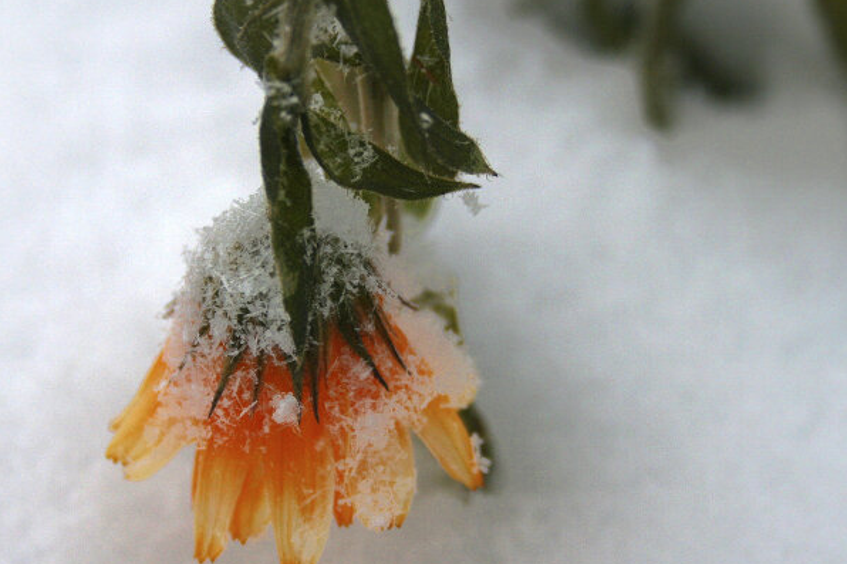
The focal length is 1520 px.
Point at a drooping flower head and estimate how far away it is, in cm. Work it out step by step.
Pixel: (296, 395)
Edge pixels: (216, 557), (361, 202)
Size in the image = sqrt((361 - 216)**2 + (557 - 202)**2) = 383 px
Real size ~ 4.4 cm
Distance from the camera = focal length * real size / size in the image = 1520 * 4.4 / 383 = 17.5 cm
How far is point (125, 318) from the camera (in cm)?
20.8
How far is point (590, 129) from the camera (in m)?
0.239
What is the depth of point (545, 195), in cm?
22.8
